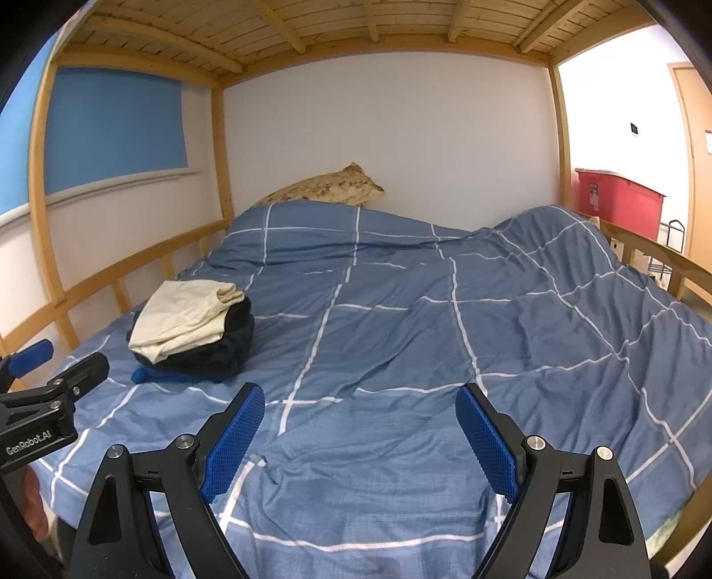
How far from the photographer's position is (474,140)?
1.099 metres

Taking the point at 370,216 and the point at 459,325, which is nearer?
the point at 459,325

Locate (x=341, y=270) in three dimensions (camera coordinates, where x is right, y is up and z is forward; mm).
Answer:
(-57, 112, 834)

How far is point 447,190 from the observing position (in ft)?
4.009

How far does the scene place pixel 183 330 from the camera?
384 millimetres

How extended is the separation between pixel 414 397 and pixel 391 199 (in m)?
1.117

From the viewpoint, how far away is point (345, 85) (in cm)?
107.2

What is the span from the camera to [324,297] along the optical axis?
0.687m

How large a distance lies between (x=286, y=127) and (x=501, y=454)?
157.3 centimetres

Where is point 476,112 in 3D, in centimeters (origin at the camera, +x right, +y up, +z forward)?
(58.7, 97.7, 103.5)

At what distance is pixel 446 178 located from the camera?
3.933ft

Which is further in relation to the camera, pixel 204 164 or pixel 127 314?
pixel 204 164

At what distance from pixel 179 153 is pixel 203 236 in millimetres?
490

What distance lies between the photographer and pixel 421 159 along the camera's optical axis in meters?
1.184

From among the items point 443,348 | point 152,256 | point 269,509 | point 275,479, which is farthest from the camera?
point 152,256

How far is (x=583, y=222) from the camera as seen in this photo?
2.657 ft

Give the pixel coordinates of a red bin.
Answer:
(619, 198)

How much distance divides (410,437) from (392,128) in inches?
52.67
